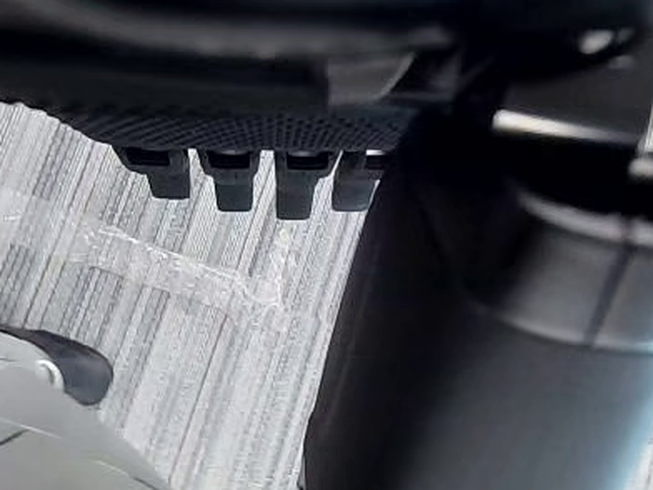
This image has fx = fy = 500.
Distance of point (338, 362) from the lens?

I'd say 6.0 cm.

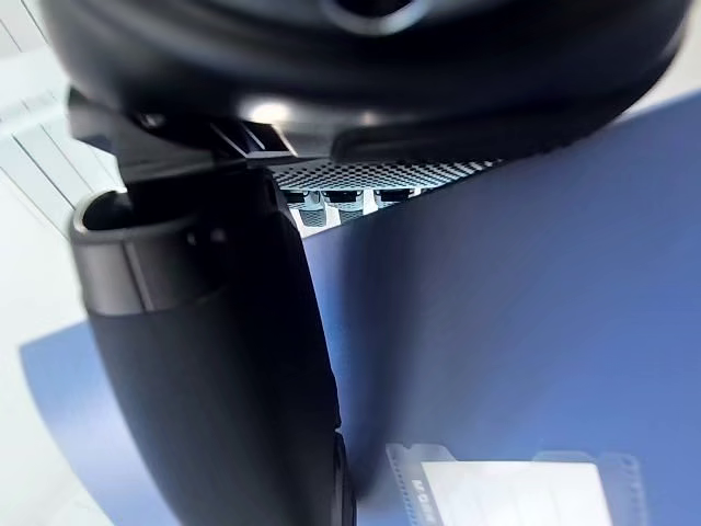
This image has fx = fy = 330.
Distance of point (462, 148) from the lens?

I'd say 6.2 cm.

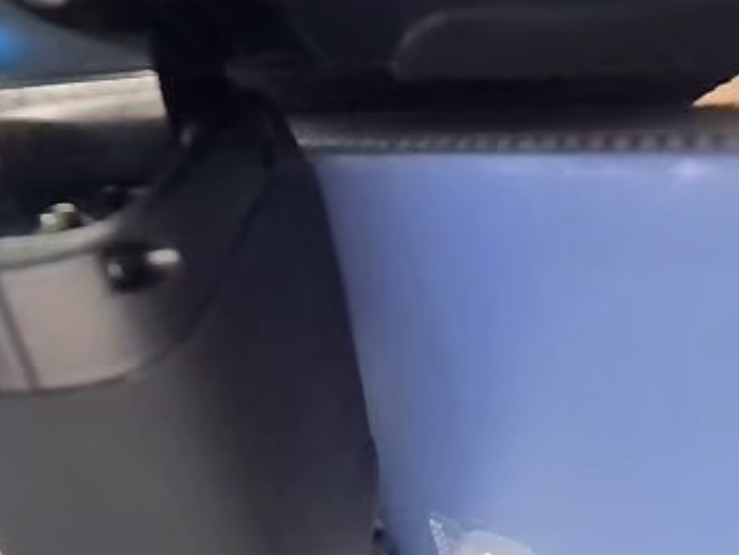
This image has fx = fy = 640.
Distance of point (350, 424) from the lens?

I'd say 8.3 cm.

